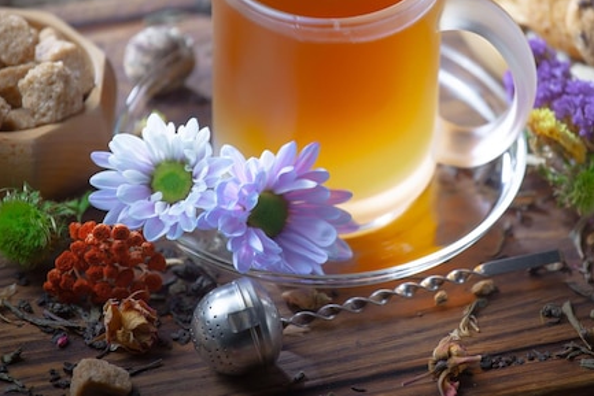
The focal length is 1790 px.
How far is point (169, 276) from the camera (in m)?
0.64
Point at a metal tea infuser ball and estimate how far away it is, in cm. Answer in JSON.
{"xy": [258, 319], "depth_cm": 59.9}
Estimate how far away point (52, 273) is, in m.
0.62
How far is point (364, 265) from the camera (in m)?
0.65
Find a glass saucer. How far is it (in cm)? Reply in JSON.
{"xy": [424, 217], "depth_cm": 67.1}
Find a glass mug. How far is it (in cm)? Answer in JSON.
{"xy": [350, 44], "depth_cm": 60.7}
